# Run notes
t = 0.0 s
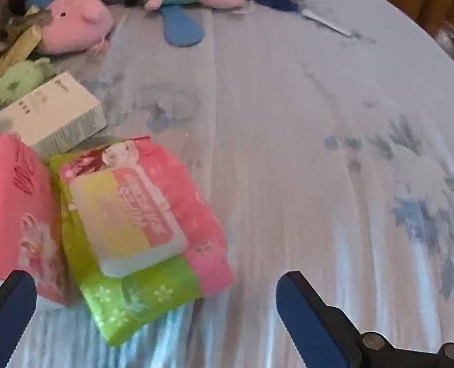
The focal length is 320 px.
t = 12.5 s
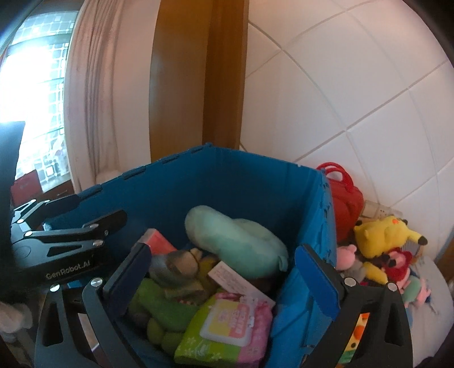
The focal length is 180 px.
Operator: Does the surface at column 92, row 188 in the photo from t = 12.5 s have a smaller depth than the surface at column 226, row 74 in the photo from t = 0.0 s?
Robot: yes
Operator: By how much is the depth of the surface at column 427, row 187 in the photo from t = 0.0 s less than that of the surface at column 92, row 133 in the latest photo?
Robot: 55.3 centimetres
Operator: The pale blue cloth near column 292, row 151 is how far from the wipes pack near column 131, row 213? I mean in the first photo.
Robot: 17.5 centimetres
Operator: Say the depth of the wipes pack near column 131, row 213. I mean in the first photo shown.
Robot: 21.8 centimetres
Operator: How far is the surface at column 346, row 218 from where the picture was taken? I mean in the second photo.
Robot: 50.6 centimetres
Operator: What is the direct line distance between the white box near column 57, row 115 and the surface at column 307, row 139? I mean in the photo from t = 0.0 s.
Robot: 25.0 centimetres
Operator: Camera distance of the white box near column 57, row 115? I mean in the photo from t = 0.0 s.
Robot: 26.5 centimetres
